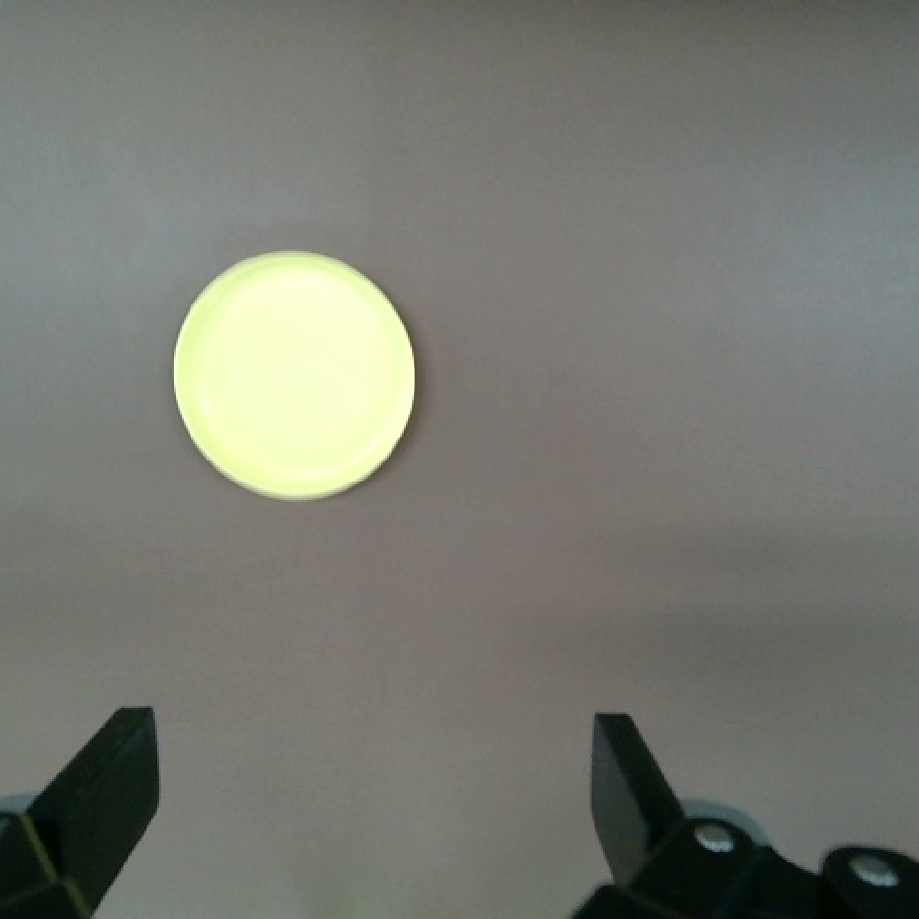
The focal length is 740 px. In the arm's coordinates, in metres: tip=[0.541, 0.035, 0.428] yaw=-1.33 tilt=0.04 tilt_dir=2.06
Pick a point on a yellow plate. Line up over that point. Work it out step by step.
Yellow plate: at (293, 345)
Spot straight below the gripper: (434, 469)
Error right in the picture ≈ -0.109 m
Error up in the picture ≈ 0.099 m
Picture right, in the arm's axes = (cos(yaw), sin(yaw)) = (cos(-1.33), sin(-1.33)) = (0.238, -0.971)
Picture up, in the arm's axes = (-sin(yaw), cos(yaw)) = (0.971, 0.238)
Move = error right × picture right + error up × picture up = -0.109 × (0.238, -0.971) + 0.099 × (0.971, 0.238) = (0.070, 0.129) m
Goal = tip + move = (0.541, 0.035) + (0.070, 0.129) = (0.611, 0.164) m
Distance to move = √(0.070² + 0.129²) = 0.147 m
Lined up before moving (within 0.02 m)? 0.147 ≥ 0.02, so no
